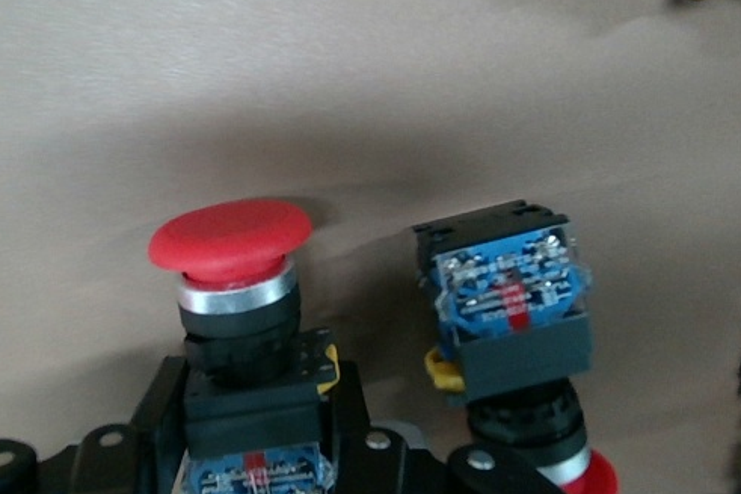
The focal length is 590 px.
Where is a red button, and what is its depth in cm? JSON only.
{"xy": [227, 247], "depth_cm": 13.6}
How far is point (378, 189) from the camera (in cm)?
16.1
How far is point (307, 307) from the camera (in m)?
0.17
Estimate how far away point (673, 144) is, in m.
0.16
